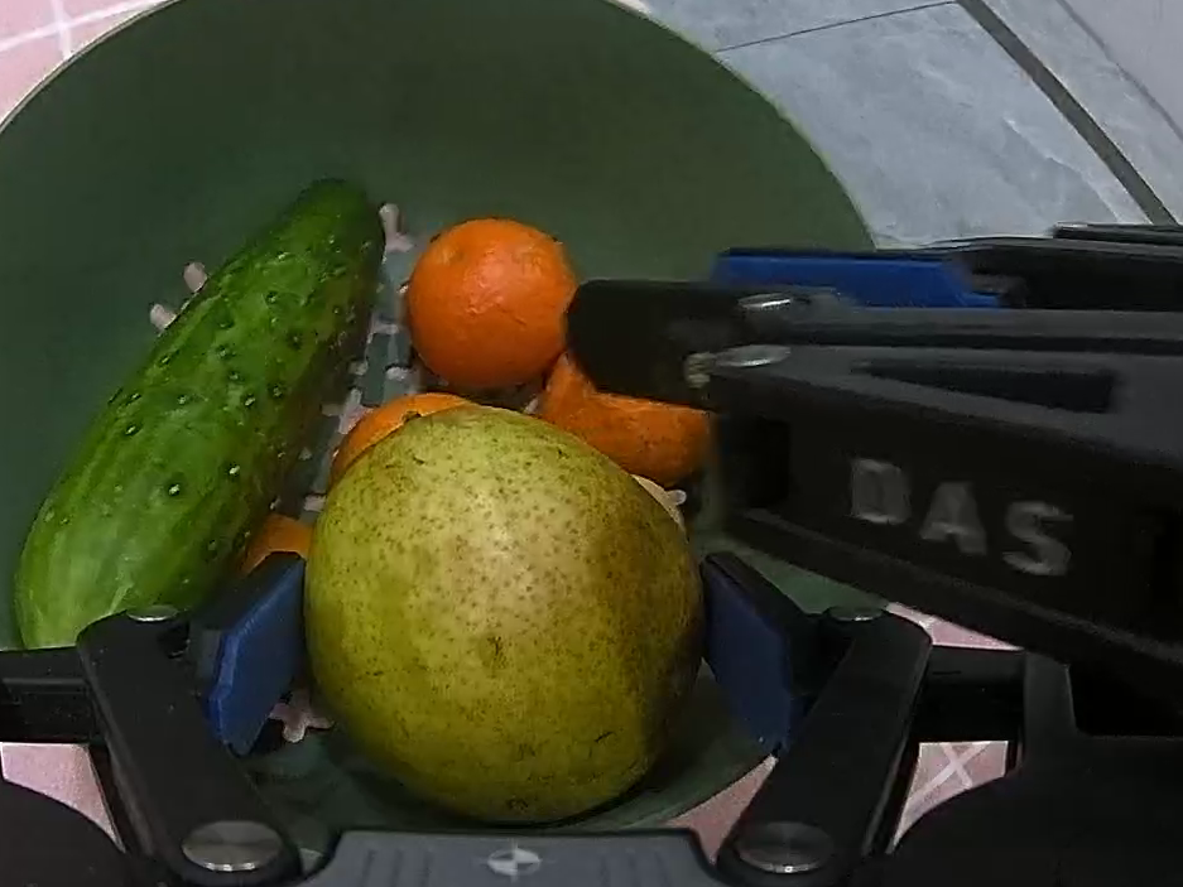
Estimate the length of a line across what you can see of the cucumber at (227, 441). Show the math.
Actual size ~ 3.6 cm
Opposite edges: (129, 374), (287, 481)
Apparent size = sqrt((287 - 129)**2 + (481 - 374)**2) = 191 px
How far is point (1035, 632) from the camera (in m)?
0.06
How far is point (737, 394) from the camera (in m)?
0.09
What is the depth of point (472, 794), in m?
0.12
